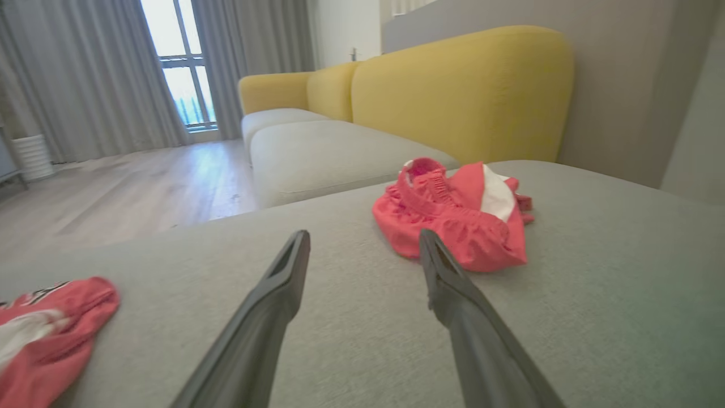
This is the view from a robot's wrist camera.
Of the two, the spot at pixel 75,207 and the spot at pixel 647,106, the one nearest the camera is the spot at pixel 647,106.
From where the picture was taken, the spot at pixel 62,173 is about 2.4 metres away.
In this image, the spot at pixel 101,35 is behind the spot at pixel 573,147 by roughly 1.8 metres.
The spot at pixel 137,18 sits 2.7 metres from the camera.
The scene depth at the spot at pixel 272,102 is 2.6 metres.
